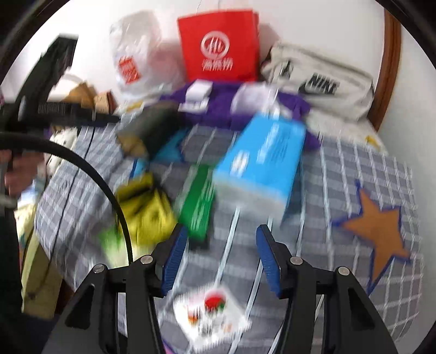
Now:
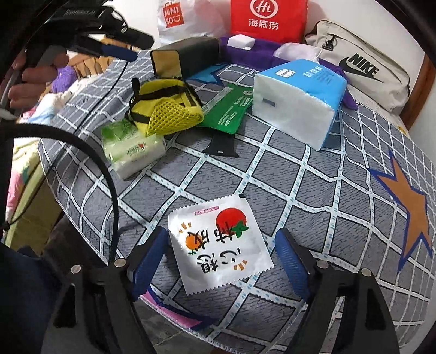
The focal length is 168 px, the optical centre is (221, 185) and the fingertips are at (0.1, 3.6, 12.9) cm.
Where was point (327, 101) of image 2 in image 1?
[280, 189]
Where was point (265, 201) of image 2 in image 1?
[237, 283]
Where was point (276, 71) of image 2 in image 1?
[232, 158]
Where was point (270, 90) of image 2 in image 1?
[229, 188]
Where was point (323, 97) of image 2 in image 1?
[277, 185]
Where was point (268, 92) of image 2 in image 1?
[227, 189]
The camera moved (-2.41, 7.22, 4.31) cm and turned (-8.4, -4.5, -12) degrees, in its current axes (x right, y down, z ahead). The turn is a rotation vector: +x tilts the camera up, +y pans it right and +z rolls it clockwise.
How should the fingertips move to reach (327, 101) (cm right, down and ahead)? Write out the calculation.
In image 1: (280, 189)
Lens distortion: too large to triangulate
Estimated depth ~ 11.6 cm
Right of the camera ~ 9.6 cm
Down from the camera ~ -7.6 cm
From the fingertips = (right, down, depth) - fingertips = (9.6, -7.6, 11.6) - (0.1, 3.6, 12.9) = (9.5, -11.2, -1.3) cm
Would the fingertips close on that exact spot? no
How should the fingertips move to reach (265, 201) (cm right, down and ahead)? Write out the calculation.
In image 1: (237, 283)
Lens distortion: too large to triangulate
Estimated depth ~ 12.9 cm
Right of the camera = (x - centre x) * depth / focal length = (265 - 221) * 12.9 / 168 = 3.4 cm
Down from the camera = (y - centre y) * depth / focal length = (201 - 185) * 12.9 / 168 = 1.2 cm
From the fingertips = (right, down, depth) - fingertips = (3.4, 1.2, 12.9) - (0.1, 3.6, 12.9) = (3.3, -2.4, 0.0) cm
Would the fingertips close on that exact spot? no
